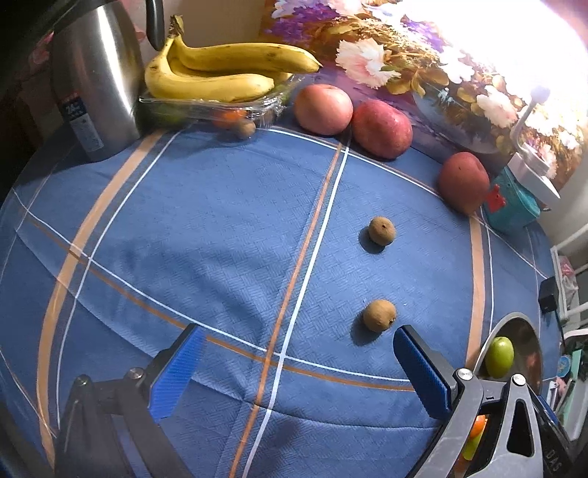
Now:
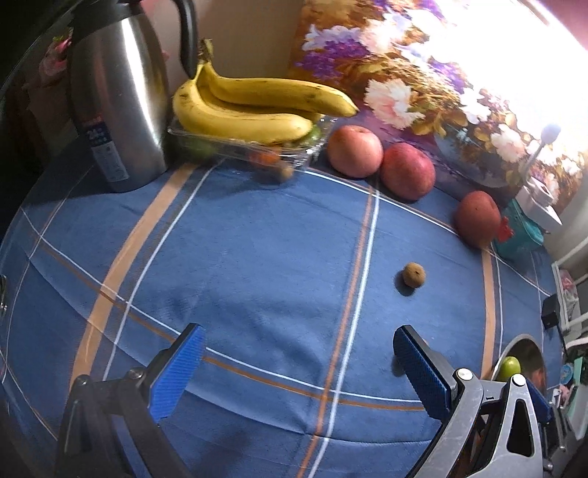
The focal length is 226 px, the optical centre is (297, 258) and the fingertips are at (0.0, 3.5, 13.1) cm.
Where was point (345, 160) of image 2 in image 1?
[311, 117]
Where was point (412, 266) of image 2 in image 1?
[379, 220]
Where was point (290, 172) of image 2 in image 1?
[251, 128]
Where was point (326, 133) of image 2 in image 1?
[292, 92]
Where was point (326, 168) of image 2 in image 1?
[292, 126]
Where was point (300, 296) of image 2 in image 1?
[247, 247]
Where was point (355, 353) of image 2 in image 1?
[305, 312]
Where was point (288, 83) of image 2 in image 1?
[250, 45]
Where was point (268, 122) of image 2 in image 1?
[227, 81]
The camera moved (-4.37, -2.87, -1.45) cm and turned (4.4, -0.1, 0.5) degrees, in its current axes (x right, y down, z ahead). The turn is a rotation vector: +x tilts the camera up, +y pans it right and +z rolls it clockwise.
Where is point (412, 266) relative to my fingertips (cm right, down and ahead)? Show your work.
Match in image 1: (379, 220)
Lens distortion: too large to triangulate
Estimated depth: about 20.9 cm
Right of the camera: about 11.7 cm
Down from the camera: about 0.8 cm
Offset = (right, down, depth) - fingertips = (11.7, 0.8, 20.9) - (0.0, 3.5, 13.1) = (11.7, -2.7, 7.8) cm
If I closed now, would that point be between the fingertips? no
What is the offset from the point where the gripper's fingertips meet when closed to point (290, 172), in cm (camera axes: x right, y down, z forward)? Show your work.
Match in image 1: (251, 128)
Lens distortion: too large to triangulate
Estimated depth: about 24.2 cm
Right of the camera: about -0.8 cm
Down from the camera: about -9.8 cm
Offset = (right, down, depth) - fingertips = (-0.8, -9.8, 24.2) - (0.0, 3.5, 13.1) = (-0.8, -13.3, 11.1) cm
If I closed now, would that point be between the fingertips? no
